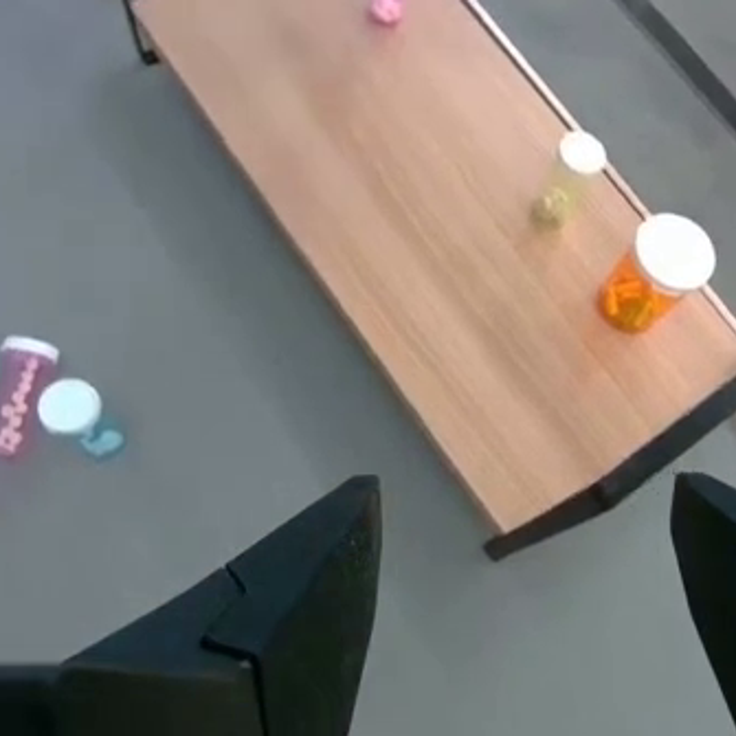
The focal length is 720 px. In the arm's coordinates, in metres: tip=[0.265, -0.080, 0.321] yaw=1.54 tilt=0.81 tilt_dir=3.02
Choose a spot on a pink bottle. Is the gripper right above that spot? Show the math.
Pink bottle: pixel (29, 354)
Going straight down, the gripper lands at: (441, 673)
Error right in the image: about -0.229 m
Error up in the image: about 0.154 m
Image right, in the arm's axes = (cos(yaw), sin(yaw)) = (cos(1.54), sin(1.54)) = (0.031, 1.000)
Image up, in the arm's axes = (-sin(yaw), cos(yaw)) = (-1.000, 0.031)
Move = error right * image right + error up * image up = -0.229 * (0.031, 1.000) + 0.154 * (-1.000, 0.031) = (-0.161, -0.224) m
New position = tip + move = (0.265, -0.080) + (-0.161, -0.224) = (0.104, -0.304) m
Distance to move = sqrt((-0.161)^2 + (-0.224)^2) = 0.276 m
Lined up (within 0.02 m)? 0.276 >= 0.02, so no
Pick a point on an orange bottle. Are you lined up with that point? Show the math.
Orange bottle: pixel (664, 271)
Going straight down, the gripper lands at: (441, 673)
Error right in the image: about 0.103 m
Error up in the image: about 0.183 m
Image right, in the arm's axes = (cos(yaw), sin(yaw)) = (cos(1.54), sin(1.54)) = (0.031, 1.000)
Image up, in the arm's axes = (-sin(yaw), cos(yaw)) = (-1.000, 0.031)
Move = error right * image right + error up * image up = 0.103 * (0.031, 1.000) + 0.183 * (-1.000, 0.031) = (-0.180, 0.109) m
New position = tip + move = (0.265, -0.080) + (-0.180, 0.109) = (0.085, 0.029) m
Distance to move = sqrt((-0.180)^2 + 0.109^2) = 0.210 m
Lined up (within 0.02 m)? 0.210 >= 0.02, so no
